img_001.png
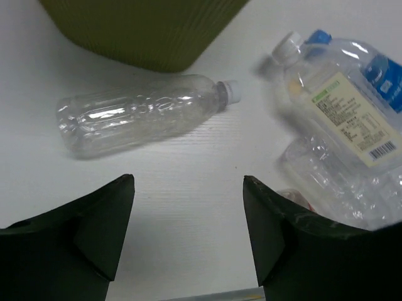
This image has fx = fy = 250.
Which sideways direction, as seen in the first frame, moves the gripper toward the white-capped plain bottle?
left
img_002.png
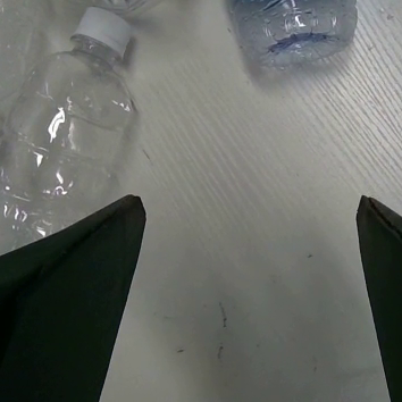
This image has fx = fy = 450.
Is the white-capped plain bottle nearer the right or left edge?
left
